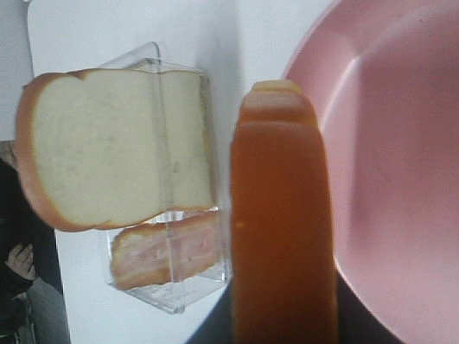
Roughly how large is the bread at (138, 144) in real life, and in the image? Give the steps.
Real size ~ 12.7 cm
Edges: (17, 156), (205, 138)
Size in the image = sqrt((205 - 17)**2 + (156 - 138)**2) = 189 px
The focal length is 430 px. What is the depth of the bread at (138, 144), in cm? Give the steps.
Distance from the camera = focal length * real size / size in the image = 430 * 12.7 / 189 = 28.9 cm
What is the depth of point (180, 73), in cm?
31.3
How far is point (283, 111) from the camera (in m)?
0.096
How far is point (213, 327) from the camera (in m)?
0.089
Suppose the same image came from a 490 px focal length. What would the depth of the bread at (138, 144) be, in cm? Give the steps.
Distance from the camera = focal length * real size / size in the image = 490 * 12.7 / 189 = 32.9 cm
